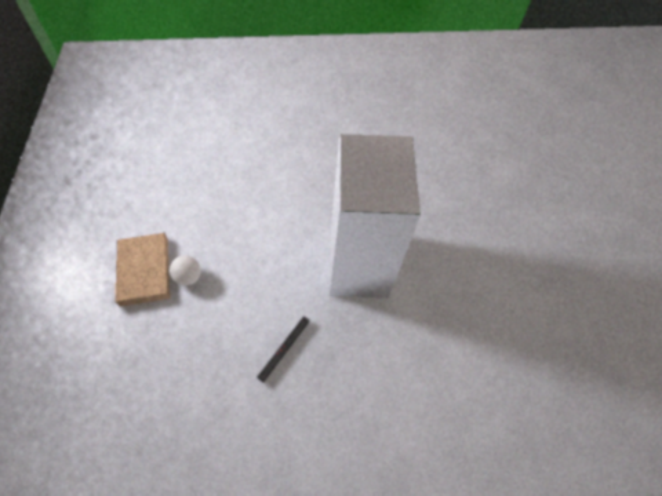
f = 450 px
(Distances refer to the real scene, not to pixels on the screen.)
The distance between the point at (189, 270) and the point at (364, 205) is 28.1 cm.
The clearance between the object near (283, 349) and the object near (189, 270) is 15.4 cm.
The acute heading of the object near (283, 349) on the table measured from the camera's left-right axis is 56 degrees.
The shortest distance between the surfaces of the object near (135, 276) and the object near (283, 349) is 17.2 cm.
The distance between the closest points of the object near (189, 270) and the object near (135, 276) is 0.7 cm.
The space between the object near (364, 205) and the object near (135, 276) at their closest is 22.8 cm.
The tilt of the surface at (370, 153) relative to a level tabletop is 0 degrees.
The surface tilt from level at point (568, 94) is 0 degrees.
